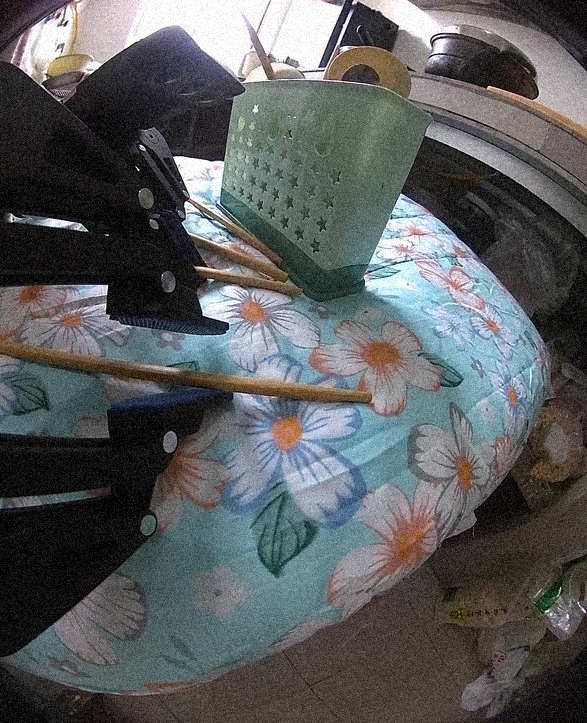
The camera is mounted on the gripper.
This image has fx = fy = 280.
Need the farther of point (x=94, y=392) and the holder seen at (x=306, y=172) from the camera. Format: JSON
{"estimate": "holder seen at (x=306, y=172)"}

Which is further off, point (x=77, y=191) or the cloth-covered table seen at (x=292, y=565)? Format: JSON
{"estimate": "cloth-covered table seen at (x=292, y=565)"}

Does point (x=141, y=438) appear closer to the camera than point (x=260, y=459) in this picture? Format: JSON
{"estimate": true}

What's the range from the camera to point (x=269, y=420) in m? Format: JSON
{"estimate_m": 0.110}

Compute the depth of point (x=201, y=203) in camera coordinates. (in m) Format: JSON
{"estimate_m": 0.239}

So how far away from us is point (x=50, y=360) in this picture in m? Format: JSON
{"estimate_m": 0.098}

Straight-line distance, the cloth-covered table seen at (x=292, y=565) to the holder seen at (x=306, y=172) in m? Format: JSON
{"estimate_m": 0.203}

